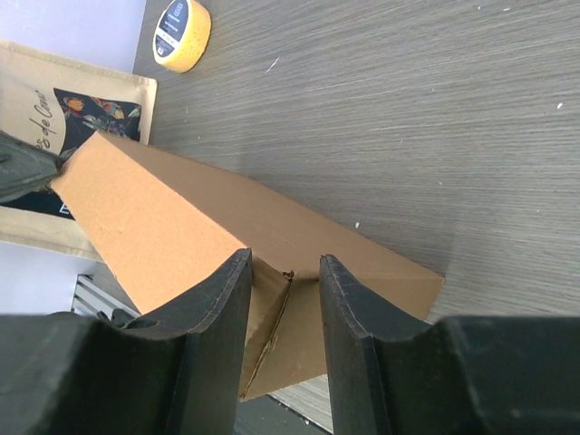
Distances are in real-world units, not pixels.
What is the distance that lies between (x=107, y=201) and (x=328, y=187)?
7.92 inches

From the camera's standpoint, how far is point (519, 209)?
0.247 m

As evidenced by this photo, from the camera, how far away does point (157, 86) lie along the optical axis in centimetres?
63.7

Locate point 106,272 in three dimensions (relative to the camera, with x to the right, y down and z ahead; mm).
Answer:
(-357, 106, 679)

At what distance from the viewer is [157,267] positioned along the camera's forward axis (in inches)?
7.30

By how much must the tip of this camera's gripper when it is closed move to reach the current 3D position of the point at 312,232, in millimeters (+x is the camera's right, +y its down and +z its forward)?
(17, -7, 97)

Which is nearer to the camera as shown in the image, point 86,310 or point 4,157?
point 4,157

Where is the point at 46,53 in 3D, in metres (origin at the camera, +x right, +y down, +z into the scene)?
(-0.366, -0.244, 0.524)

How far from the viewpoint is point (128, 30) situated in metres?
0.766

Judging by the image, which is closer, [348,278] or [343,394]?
[343,394]

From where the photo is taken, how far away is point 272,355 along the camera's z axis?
0.146 meters

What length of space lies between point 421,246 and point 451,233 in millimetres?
26

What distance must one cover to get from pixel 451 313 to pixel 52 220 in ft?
1.797

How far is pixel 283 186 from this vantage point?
1.308 ft

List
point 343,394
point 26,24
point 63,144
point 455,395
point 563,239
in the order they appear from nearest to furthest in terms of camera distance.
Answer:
point 455,395 → point 343,394 → point 563,239 → point 63,144 → point 26,24

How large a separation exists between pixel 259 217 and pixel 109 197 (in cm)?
10.7

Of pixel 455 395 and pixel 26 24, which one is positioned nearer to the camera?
pixel 455 395

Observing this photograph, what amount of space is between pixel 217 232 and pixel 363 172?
19.9cm

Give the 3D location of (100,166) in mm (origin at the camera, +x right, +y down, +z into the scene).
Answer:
(-146, -39, 269)

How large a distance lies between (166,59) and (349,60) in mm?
326

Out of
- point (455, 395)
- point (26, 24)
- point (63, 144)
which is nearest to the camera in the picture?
point (455, 395)

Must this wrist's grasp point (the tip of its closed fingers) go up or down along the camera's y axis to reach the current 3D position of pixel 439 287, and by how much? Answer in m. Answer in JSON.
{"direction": "down", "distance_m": 0.036}

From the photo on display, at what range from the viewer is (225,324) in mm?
87

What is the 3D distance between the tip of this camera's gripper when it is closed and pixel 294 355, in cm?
4.6

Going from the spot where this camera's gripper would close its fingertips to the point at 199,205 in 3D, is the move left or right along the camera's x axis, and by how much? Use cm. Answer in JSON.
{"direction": "left", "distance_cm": 4.8}

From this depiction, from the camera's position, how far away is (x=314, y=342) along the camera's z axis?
0.169 m

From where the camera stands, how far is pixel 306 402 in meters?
0.341
